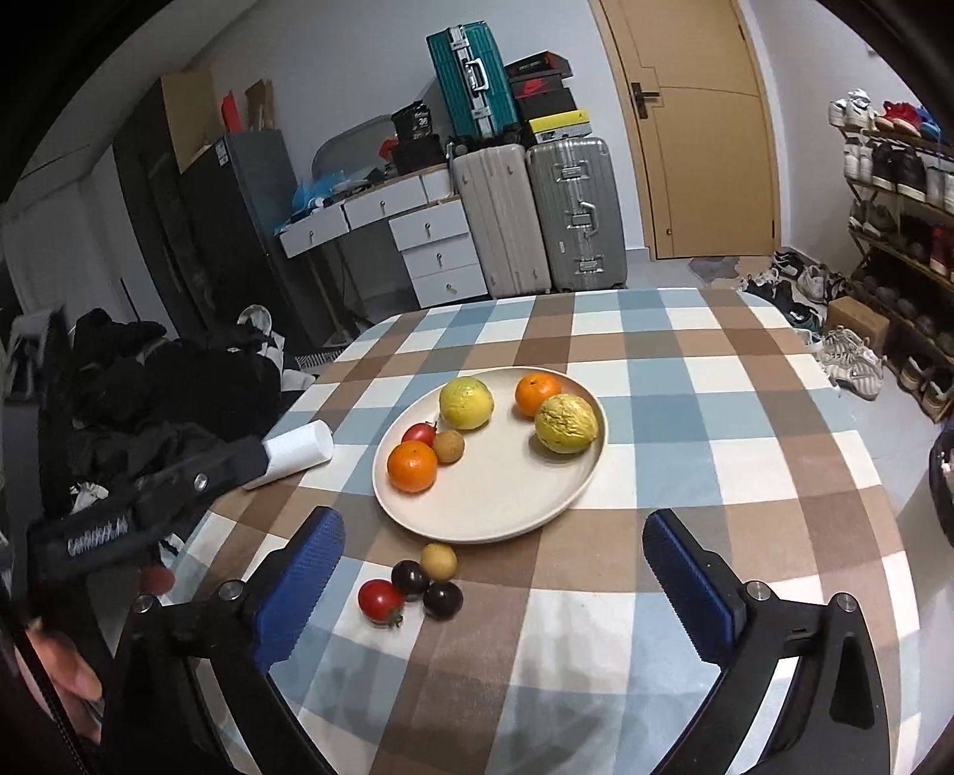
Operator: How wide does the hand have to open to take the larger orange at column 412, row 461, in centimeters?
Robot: Approximately 4.1 centimeters.
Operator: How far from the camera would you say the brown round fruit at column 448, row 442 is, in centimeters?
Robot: I'd say 30.5 centimeters.
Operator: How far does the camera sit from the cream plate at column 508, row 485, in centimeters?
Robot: The cream plate at column 508, row 485 sits about 28.3 centimeters away.
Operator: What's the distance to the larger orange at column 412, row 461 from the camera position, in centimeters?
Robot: It's roughly 28.4 centimeters from the lens.
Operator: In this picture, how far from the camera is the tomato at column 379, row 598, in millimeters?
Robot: That's 202 millimeters.
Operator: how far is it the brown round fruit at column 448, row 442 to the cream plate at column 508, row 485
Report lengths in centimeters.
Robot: roughly 6.3 centimeters
